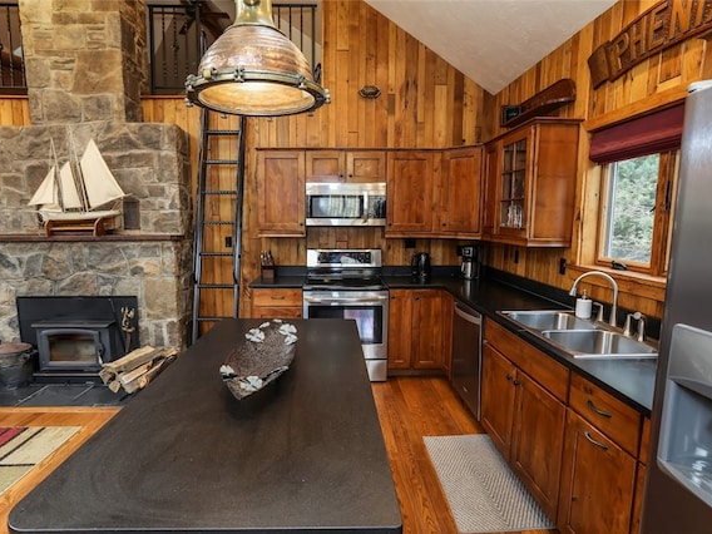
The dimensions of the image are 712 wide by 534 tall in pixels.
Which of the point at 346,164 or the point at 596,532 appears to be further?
the point at 346,164

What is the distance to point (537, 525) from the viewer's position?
207 cm

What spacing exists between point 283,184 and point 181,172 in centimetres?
97

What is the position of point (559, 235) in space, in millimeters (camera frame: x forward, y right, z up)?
(2787, 1372, 217)

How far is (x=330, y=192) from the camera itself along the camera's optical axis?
381 centimetres

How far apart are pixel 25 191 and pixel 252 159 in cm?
208

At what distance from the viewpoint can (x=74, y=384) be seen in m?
3.56

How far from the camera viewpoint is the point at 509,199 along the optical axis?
10.3 feet

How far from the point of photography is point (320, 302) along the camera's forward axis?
11.8ft

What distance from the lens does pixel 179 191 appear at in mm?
3727

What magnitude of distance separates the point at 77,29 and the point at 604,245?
4555 mm

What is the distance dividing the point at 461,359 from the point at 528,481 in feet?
3.75

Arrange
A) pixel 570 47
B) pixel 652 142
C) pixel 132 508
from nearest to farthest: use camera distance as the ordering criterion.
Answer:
pixel 132 508, pixel 652 142, pixel 570 47

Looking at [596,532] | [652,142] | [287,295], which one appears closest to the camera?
[596,532]

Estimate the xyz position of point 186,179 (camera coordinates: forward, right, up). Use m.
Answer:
(3.90, -1.67, 0.85)

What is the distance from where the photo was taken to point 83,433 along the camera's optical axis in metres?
2.82

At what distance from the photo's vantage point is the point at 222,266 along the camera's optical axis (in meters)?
4.17

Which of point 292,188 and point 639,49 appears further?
point 292,188

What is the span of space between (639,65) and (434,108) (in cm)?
209

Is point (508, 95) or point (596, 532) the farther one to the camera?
point (508, 95)

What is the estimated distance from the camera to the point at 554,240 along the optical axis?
110 inches

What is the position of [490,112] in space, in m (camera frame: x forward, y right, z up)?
(4.08, 1.33, 1.54)

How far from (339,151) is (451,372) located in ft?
7.39
